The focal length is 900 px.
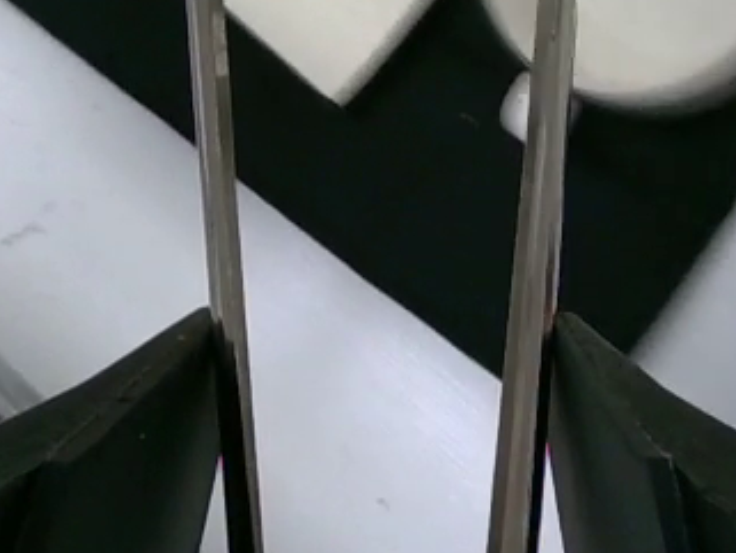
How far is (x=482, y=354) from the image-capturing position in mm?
358

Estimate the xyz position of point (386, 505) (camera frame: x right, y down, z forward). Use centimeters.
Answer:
(0.8, 9.9, 39.8)

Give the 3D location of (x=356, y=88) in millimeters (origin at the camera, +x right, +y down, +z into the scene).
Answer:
(-4, -76, 360)

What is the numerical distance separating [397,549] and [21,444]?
326 millimetres

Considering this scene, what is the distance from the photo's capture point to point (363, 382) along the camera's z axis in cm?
39.6

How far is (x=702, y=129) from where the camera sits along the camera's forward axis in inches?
12.29

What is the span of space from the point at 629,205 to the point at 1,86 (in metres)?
0.33

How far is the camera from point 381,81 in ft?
1.20

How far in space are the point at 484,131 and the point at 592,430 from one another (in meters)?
0.25

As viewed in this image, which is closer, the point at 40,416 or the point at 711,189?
the point at 40,416

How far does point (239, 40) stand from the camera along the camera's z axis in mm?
392

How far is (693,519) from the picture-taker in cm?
7.1

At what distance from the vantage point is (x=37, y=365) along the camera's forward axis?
1.570ft

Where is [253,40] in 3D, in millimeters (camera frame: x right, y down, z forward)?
(-50, -103, 389)

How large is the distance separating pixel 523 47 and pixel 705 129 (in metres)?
0.07

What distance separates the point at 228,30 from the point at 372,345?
0.15 metres

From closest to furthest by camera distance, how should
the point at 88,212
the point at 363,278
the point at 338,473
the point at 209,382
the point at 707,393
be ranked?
the point at 209,382 → the point at 707,393 → the point at 363,278 → the point at 338,473 → the point at 88,212

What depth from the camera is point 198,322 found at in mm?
139

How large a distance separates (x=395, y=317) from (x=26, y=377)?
0.22 metres

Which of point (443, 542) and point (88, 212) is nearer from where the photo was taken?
point (443, 542)

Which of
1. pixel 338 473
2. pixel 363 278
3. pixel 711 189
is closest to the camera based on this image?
pixel 711 189

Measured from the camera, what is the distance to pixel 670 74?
0.919 feet

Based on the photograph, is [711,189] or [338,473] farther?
[338,473]
